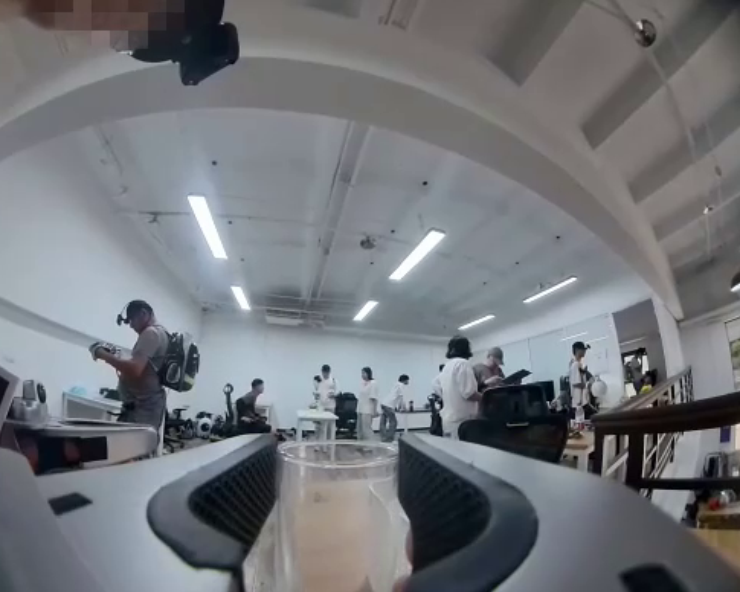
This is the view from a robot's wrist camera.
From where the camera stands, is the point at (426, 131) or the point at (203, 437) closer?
the point at (426, 131)
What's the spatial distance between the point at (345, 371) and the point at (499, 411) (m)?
5.2 meters
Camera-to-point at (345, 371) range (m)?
5.7 meters
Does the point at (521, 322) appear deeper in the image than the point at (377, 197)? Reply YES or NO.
YES
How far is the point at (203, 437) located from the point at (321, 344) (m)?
3.5 meters
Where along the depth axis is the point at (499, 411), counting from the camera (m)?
0.9 meters
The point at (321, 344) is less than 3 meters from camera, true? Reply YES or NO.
NO
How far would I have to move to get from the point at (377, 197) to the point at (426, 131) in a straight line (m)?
2.3 meters
